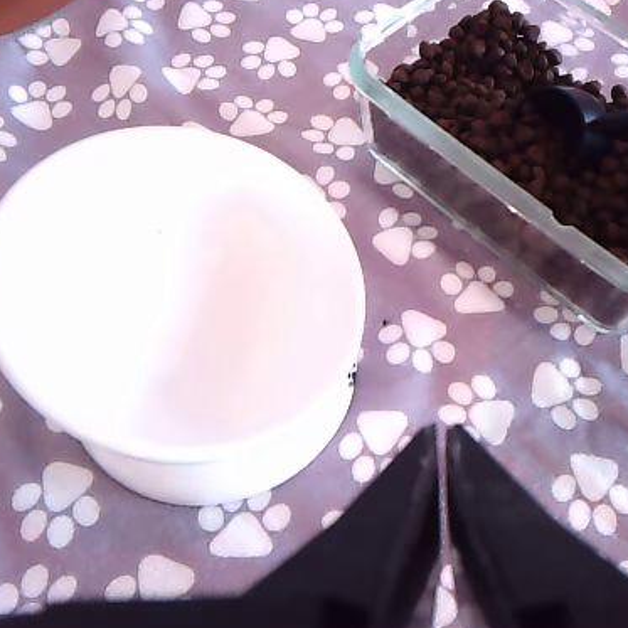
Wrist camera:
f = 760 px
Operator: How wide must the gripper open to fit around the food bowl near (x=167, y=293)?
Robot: About 0.149 meters
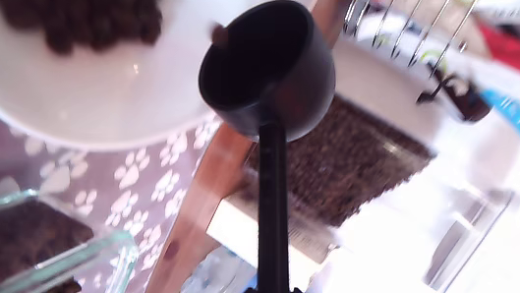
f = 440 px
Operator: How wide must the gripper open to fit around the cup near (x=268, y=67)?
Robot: About 0.042 meters
